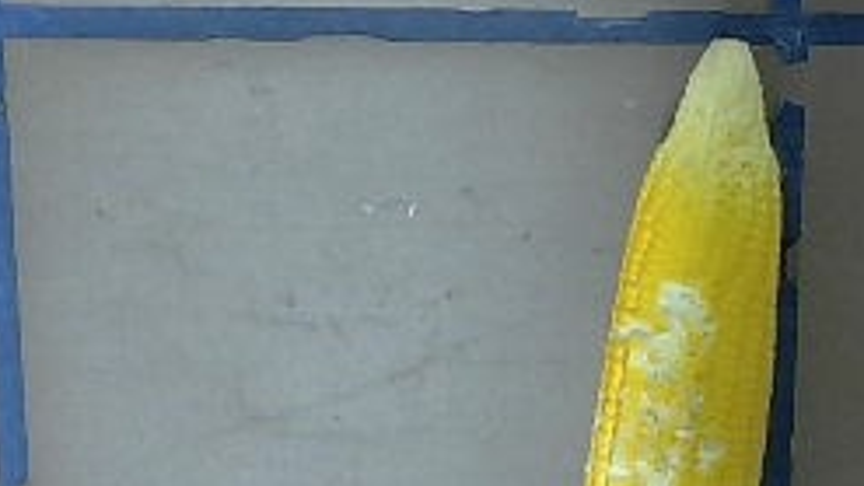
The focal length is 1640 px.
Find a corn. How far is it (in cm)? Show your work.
Position in the image: (673, 470)
Edges: (609, 343), (772, 364)
Apparent size = √((772 - 609)² + (364 - 343)²) = 164 px
Real size ≈ 4.5 cm
Distance from the camera = focal length × real size / apparent size = 1640 × 4.5 / 164 = 45.0 cm
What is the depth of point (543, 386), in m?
0.496
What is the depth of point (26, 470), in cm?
50.2
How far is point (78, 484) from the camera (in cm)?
50.3
